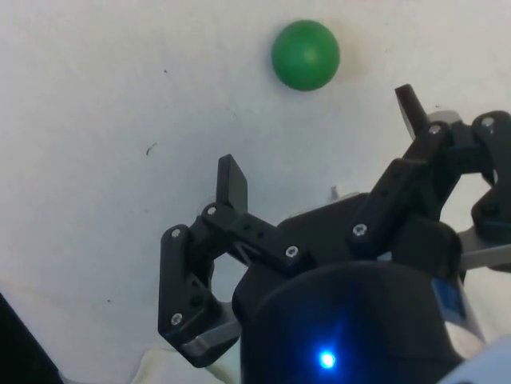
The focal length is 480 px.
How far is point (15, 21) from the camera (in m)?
0.339
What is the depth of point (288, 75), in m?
0.310
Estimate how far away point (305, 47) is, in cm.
29.9
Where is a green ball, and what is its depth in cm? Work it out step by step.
Location: (306, 54)
Endpoints: (281, 81), (330, 31)
Span in pixels = √((330 - 281)² + (81 - 31)²) = 70 px
Actual span ≈ 4.2 cm
Depth = focal length × actual span / span in pixels = 480 × 4.2 / 70 = 28.8 cm
